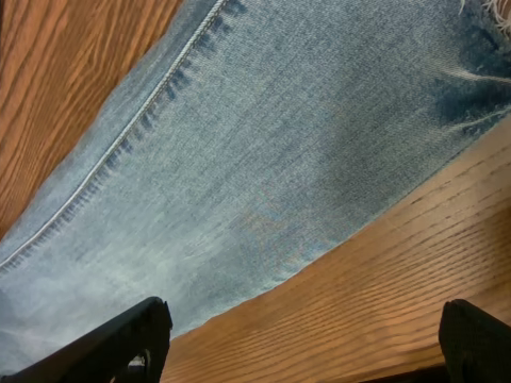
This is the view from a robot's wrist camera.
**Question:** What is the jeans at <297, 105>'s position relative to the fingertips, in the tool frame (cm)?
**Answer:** Left: 0.4 centimeters, up: 3.8 centimeters and forward: 9.9 centimeters

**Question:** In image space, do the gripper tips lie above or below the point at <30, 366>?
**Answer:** Above

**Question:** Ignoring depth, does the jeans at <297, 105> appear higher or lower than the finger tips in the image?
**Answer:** Higher

